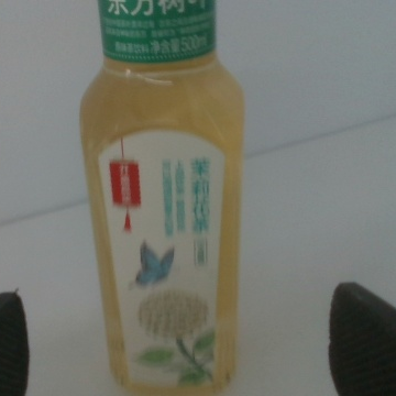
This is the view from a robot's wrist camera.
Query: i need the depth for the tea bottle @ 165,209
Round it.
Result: 18 centimeters
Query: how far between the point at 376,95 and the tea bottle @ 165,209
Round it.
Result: 38 centimeters
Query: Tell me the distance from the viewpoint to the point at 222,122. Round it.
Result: 18 centimeters
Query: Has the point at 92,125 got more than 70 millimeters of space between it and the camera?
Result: yes
